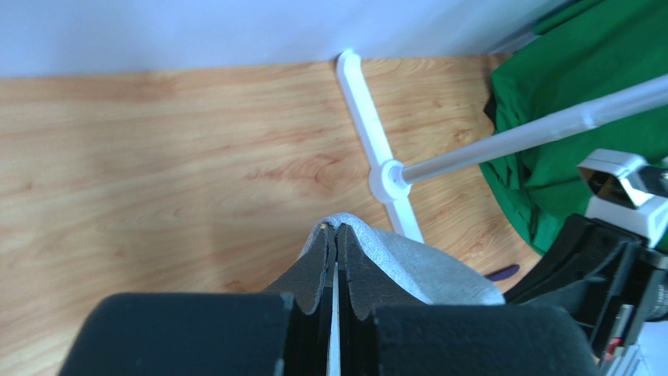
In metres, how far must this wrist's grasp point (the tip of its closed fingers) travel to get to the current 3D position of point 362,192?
0.32

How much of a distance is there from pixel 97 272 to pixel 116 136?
0.12 m

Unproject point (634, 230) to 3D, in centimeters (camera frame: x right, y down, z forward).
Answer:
(22.9, 3.0, 25.9)

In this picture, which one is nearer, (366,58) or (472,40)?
(366,58)

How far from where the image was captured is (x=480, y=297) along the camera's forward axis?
0.25m

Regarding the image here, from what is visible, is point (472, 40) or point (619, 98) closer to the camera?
point (619, 98)

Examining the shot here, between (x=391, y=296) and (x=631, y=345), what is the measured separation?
0.30 meters

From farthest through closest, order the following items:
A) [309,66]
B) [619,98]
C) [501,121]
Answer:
[501,121], [309,66], [619,98]

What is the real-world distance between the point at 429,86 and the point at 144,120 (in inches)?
17.50

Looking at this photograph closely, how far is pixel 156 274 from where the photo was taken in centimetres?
31.3

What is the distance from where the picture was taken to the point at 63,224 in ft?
0.93

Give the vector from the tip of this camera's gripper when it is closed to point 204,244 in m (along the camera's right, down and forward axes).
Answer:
(-0.135, 0.035, 0.191)

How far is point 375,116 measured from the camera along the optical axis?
471mm

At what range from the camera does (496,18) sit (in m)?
0.52

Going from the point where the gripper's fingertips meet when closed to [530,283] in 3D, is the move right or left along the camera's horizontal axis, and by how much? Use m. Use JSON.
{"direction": "right", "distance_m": 0.163}

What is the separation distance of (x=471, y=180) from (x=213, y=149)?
1.446 ft

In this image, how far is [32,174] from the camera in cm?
27.7

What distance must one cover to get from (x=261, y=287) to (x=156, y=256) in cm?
10.9

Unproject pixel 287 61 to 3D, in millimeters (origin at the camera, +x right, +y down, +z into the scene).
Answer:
(-65, -166, 431)

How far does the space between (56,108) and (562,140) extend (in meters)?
0.67

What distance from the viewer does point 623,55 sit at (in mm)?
503

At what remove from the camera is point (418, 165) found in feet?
1.39

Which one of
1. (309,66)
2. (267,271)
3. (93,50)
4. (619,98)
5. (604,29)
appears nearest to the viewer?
(619,98)

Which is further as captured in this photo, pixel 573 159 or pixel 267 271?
pixel 573 159

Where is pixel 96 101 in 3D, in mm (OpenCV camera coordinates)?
(-226, -83, 312)

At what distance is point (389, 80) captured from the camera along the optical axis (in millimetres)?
531

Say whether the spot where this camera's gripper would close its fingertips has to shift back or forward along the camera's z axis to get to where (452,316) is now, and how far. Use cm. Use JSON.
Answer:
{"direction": "back", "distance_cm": 11.7}
